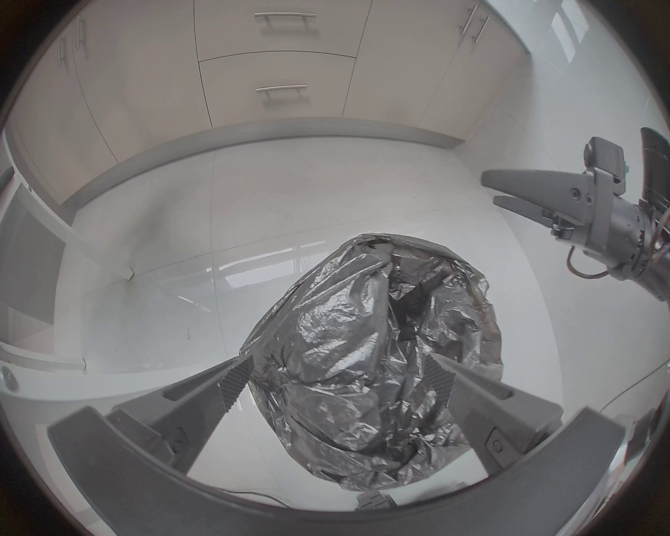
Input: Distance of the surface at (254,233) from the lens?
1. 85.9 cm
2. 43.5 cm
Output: 2
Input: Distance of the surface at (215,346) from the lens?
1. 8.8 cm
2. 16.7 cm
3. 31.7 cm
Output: 3
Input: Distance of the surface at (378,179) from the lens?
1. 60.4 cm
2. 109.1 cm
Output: 1
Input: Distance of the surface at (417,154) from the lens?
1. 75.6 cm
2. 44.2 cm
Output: 1
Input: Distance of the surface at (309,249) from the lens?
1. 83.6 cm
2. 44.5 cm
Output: 2
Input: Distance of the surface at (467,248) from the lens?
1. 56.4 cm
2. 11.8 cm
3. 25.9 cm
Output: 1
